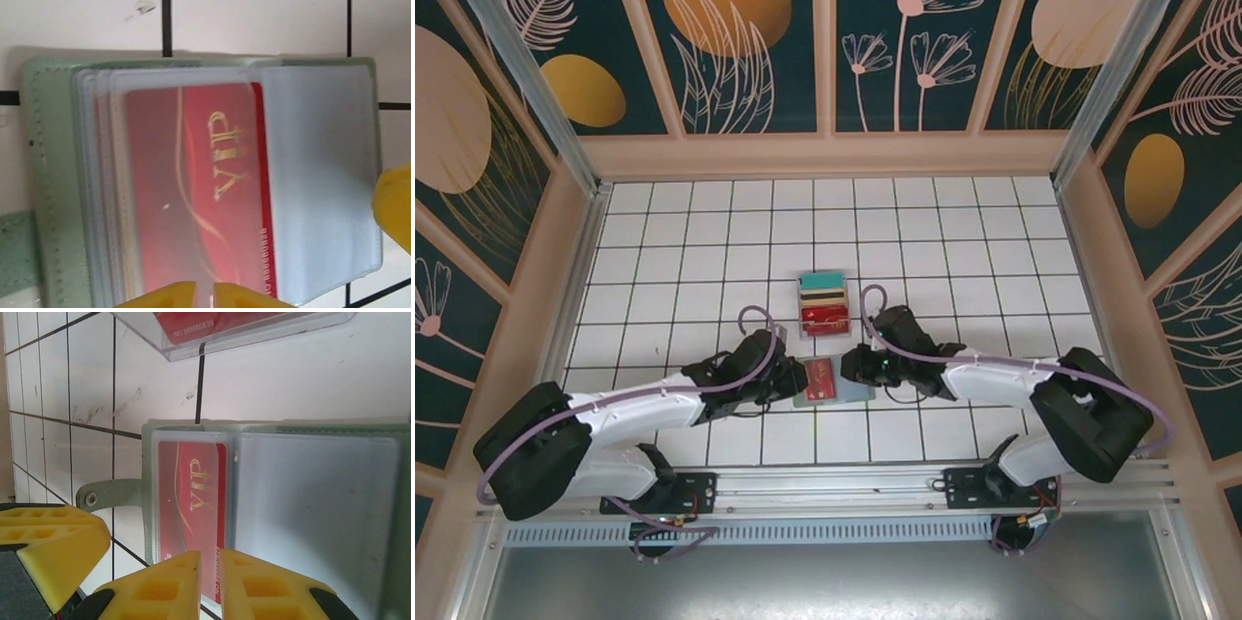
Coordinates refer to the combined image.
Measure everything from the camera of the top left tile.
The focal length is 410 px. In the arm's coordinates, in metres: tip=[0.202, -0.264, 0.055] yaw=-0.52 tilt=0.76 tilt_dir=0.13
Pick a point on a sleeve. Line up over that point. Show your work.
Sleeve: pixel (191, 190)
Spot straight below the gripper: (128, 261)
Error right in the picture: about 0.021 m
Error up in the picture: about 0.020 m
Picture right, in the arm's axes = (cos(yaw), sin(yaw)) = (cos(-0.52), sin(-0.52)) = (0.868, -0.497)
Picture up, in the arm's axes = (-sin(yaw), cos(yaw)) = (0.497, 0.868)
Move = error right * picture right + error up * picture up = 0.021 * (0.868, -0.497) + 0.020 * (0.497, 0.868) = (0.028, 0.007) m
Goal = tip + move = (0.202, -0.264) + (0.028, 0.007) = (0.230, -0.257) m
Distance to move = sqrt(0.028^2 + 0.007^2) = 0.029 m
Already lined up (within 0.02 m)? 0.029 >= 0.02, so no
